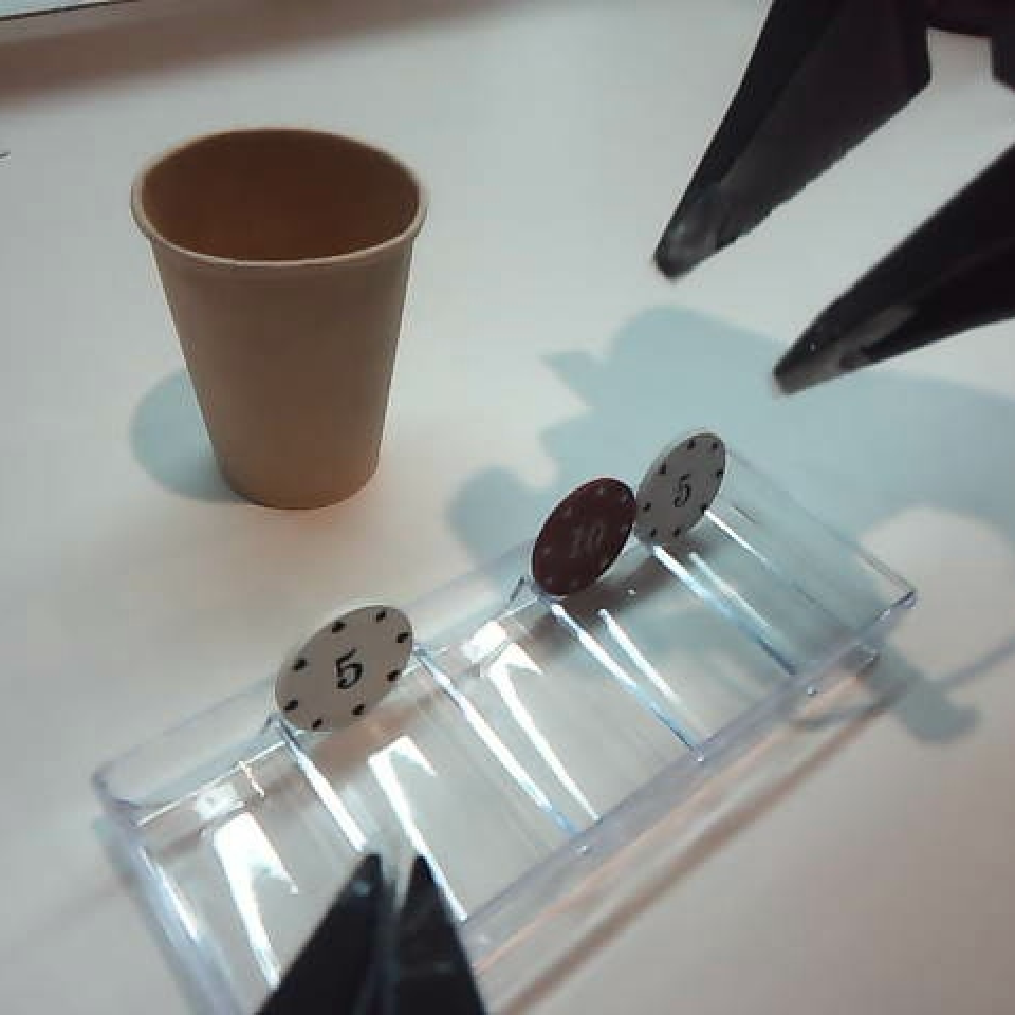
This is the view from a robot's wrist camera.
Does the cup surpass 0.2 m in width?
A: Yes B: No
B
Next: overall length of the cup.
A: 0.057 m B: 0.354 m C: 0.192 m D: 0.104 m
D
